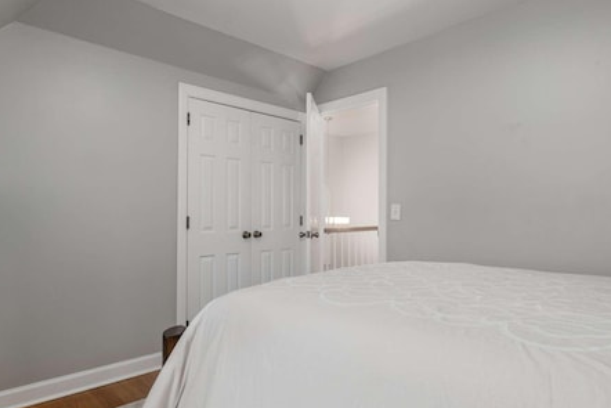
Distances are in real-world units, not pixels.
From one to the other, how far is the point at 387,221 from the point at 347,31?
1509 millimetres

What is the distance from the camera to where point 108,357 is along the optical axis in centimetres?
247

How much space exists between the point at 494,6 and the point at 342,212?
439cm

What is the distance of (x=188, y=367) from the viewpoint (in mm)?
1304

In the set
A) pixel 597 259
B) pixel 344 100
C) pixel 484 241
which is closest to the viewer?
pixel 597 259

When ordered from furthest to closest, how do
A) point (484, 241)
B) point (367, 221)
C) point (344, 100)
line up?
point (367, 221) → point (344, 100) → point (484, 241)

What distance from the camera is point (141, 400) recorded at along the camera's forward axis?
2.20m

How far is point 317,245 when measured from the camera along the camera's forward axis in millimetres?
3563

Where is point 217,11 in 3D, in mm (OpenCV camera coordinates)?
(-588, -1278, 2503)

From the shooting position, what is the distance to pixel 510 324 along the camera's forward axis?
0.98 meters

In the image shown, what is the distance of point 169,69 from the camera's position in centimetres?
276

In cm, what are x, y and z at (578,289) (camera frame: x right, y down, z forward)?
(104, 33, 147)

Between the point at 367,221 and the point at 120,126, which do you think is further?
the point at 367,221

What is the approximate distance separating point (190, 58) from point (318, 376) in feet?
8.43

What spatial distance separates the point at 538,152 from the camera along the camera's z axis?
94.3 inches

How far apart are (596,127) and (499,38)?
848 millimetres

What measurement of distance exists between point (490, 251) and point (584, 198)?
24.1 inches

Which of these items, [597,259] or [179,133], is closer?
[597,259]

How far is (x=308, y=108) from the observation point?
3.34 m

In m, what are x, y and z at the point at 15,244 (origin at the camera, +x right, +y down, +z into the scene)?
(-1.65, 0.23, 2.10)

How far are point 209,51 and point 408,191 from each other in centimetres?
187

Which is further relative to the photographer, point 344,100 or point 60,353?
point 344,100

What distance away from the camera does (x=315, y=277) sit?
165cm
